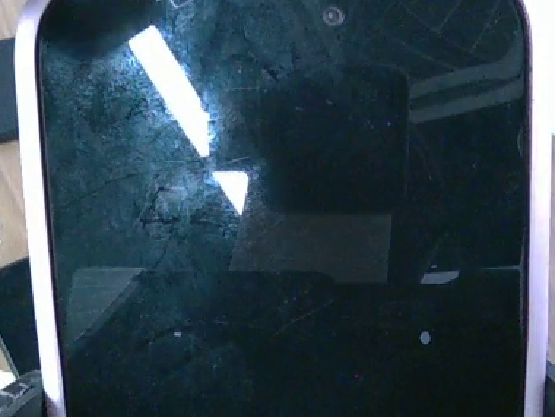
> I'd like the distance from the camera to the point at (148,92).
Roughly 0.079 metres.
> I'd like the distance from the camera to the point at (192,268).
Roughly 0.082 metres.
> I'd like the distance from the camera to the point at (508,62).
Roughly 0.077 metres.
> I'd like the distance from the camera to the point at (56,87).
Roughly 0.079 metres.
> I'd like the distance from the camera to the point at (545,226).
Roughly 0.079 metres.
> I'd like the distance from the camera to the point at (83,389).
Roughly 0.085 metres.
